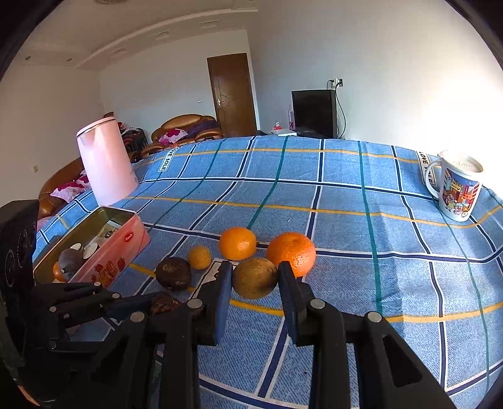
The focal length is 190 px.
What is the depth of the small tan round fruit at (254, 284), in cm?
11.8
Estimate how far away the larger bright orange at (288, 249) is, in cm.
17.8
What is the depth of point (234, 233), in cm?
19.9
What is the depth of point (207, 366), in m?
0.113
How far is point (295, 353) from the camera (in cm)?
11.6
